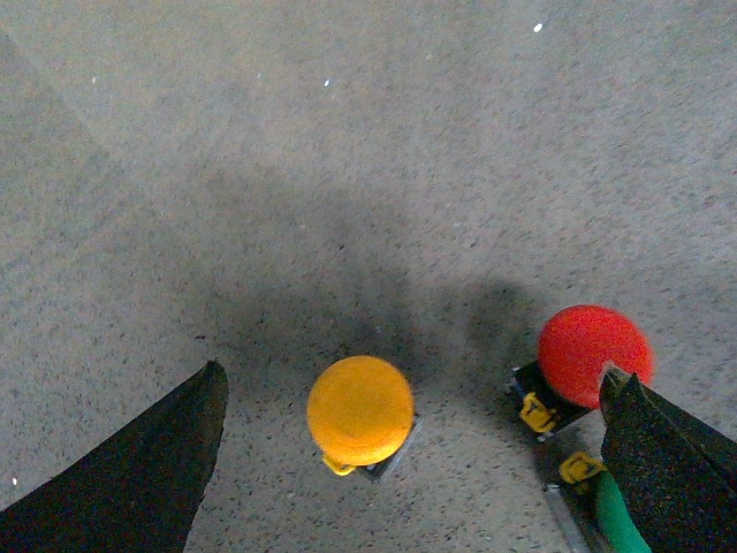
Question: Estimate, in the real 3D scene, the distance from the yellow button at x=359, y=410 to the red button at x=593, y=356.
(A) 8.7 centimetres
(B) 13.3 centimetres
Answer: A

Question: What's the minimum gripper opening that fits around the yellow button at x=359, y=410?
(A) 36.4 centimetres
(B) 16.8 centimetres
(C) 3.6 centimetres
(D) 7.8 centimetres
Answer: C

